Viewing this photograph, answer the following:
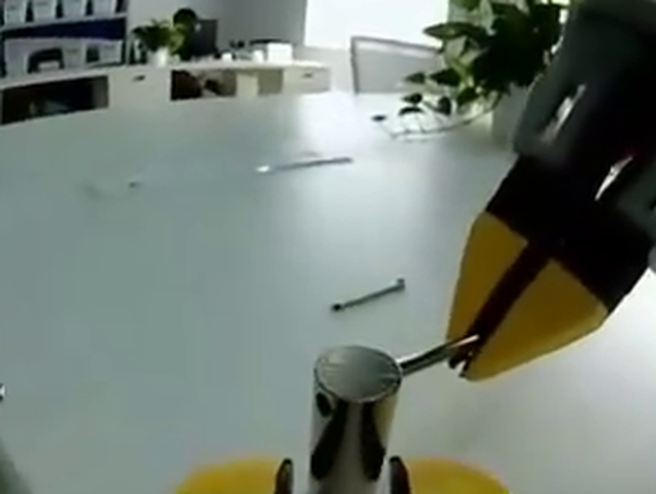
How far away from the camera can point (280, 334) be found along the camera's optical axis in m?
0.22

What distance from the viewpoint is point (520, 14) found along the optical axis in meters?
0.67

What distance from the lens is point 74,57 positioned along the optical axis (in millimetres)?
3866

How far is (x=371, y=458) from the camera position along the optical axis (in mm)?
100

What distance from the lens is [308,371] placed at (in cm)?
19.4

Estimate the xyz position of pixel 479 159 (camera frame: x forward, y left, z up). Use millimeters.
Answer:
(618, -214, 125)

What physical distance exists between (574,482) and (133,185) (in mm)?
415

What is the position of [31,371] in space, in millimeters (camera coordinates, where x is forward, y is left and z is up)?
(169, 133, -55)

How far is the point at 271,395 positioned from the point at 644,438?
0.17 m

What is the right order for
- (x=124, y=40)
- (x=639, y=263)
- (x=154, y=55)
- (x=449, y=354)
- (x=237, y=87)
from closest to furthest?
(x=639, y=263) < (x=449, y=354) < (x=154, y=55) < (x=237, y=87) < (x=124, y=40)

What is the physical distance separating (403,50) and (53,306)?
5.660ft

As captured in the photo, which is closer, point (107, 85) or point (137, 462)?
point (137, 462)

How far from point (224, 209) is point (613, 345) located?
11.68 inches

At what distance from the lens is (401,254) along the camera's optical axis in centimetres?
31.1

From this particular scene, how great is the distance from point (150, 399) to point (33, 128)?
741 millimetres

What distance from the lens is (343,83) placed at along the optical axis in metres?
3.74

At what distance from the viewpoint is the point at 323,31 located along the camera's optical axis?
3.81 m

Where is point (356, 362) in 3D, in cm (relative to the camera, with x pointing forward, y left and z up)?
(10.4, -0.7, -2.7)

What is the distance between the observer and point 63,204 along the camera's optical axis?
35.4cm

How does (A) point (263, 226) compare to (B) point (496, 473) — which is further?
(A) point (263, 226)

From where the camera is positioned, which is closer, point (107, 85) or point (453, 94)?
point (453, 94)

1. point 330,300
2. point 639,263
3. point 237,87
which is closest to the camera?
point 639,263

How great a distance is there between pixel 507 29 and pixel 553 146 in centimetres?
68.8
